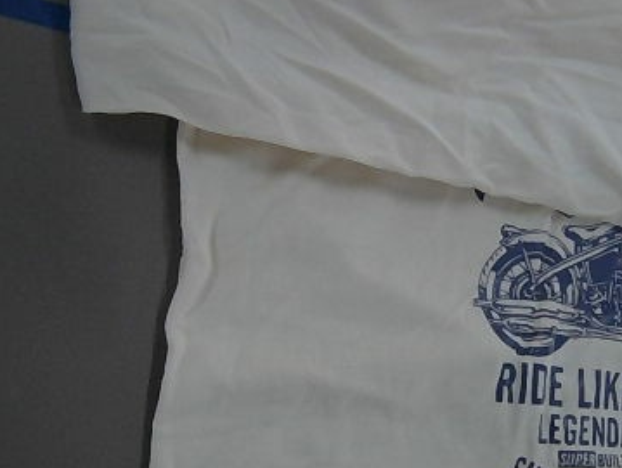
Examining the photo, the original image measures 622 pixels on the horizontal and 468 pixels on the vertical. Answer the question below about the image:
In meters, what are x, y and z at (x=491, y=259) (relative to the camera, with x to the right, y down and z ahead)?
(0.076, 0.011, 0.338)

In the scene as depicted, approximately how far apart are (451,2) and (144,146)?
0.14m

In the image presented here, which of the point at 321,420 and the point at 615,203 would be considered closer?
the point at 321,420

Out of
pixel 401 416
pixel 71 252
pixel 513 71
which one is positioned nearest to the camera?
pixel 71 252

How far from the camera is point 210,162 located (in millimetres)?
308

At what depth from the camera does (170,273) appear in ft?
0.98

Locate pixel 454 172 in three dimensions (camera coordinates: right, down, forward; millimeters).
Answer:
(59, -25, 334)

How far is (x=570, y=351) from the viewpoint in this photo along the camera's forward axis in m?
0.34

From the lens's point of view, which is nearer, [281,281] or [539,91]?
[281,281]

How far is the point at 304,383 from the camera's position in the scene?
0.30 m

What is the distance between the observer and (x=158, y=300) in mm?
295

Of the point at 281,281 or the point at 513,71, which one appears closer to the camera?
the point at 281,281

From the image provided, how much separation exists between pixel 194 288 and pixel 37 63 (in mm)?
98

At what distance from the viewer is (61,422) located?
280mm

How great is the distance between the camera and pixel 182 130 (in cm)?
30.7

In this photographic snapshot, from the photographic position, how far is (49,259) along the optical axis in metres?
0.29

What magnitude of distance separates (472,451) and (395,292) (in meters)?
0.07

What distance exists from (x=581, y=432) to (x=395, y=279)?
10.6 cm

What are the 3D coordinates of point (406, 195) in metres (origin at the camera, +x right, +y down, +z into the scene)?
(0.039, -0.016, 0.331)

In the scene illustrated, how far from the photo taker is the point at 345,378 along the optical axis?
0.31 m

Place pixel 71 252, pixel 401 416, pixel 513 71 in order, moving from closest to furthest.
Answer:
pixel 71 252
pixel 401 416
pixel 513 71

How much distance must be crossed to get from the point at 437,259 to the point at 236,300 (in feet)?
0.28
